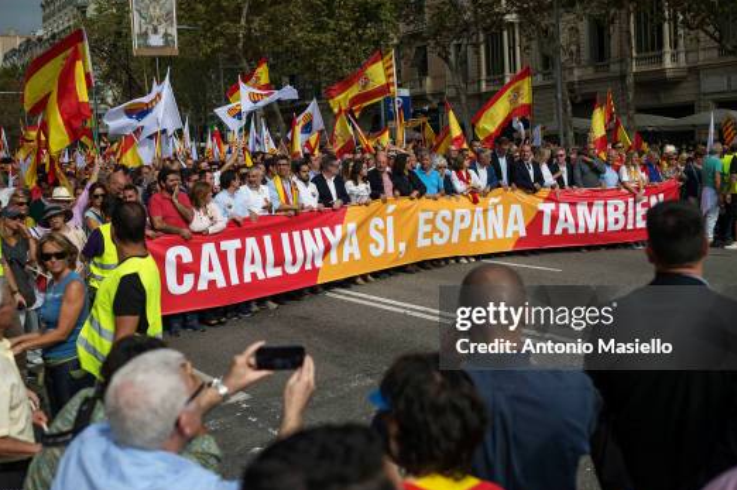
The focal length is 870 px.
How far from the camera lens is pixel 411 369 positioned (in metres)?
2.35

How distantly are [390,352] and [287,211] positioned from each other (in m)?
3.84

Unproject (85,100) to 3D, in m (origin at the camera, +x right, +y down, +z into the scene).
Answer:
(-3.50, -1.78, 10.66)

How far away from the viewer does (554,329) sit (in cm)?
444

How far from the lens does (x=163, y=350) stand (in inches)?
105

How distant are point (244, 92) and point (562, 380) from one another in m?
15.4

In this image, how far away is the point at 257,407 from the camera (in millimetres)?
6563

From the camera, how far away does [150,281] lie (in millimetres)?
4752

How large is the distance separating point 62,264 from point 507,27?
42.9 metres

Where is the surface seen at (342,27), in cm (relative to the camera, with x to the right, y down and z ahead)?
(-118, -981, 3891)

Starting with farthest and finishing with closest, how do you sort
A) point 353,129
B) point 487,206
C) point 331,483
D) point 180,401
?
point 353,129 > point 487,206 > point 180,401 > point 331,483

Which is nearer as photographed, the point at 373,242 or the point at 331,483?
the point at 331,483

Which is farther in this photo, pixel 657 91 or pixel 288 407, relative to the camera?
pixel 657 91

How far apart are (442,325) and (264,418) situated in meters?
2.69

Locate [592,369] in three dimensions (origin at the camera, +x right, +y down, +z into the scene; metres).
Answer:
(0.80, 0.45, 3.12)

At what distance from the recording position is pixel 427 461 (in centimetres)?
223

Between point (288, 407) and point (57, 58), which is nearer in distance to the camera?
point (288, 407)

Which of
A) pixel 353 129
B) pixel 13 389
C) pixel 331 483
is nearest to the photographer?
pixel 331 483

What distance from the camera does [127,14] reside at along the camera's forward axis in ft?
184

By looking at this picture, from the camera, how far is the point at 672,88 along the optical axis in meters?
40.5

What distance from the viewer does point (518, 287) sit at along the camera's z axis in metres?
2.82

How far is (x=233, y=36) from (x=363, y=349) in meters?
33.6

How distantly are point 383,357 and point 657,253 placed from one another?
4931 millimetres
